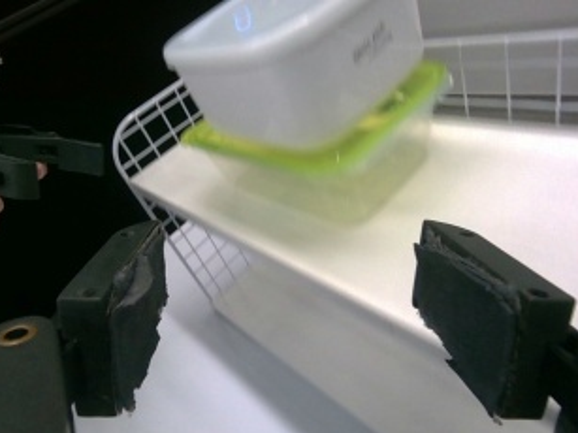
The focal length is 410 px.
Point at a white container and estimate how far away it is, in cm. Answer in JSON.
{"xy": [287, 64], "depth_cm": 17.9}
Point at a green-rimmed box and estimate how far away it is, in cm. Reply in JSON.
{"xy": [337, 179], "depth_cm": 19.8}
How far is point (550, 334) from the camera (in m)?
0.067
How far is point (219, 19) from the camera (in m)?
0.270
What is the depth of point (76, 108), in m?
1.122
